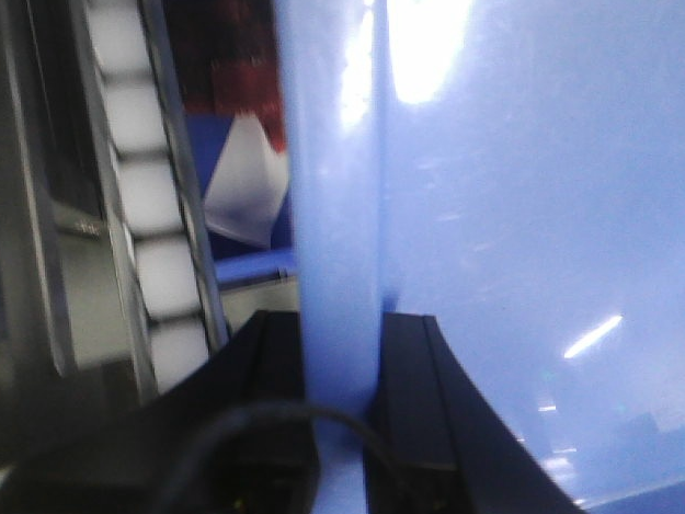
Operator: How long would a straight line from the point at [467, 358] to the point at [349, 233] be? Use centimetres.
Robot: 11.3 cm
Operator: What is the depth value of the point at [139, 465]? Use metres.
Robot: 0.061 m
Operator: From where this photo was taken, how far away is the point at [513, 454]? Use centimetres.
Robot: 7.3 cm
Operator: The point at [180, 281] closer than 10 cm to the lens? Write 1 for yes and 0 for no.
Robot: 0
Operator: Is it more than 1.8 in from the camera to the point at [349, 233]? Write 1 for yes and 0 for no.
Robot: 1
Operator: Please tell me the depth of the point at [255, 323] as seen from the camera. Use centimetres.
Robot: 10.4 cm
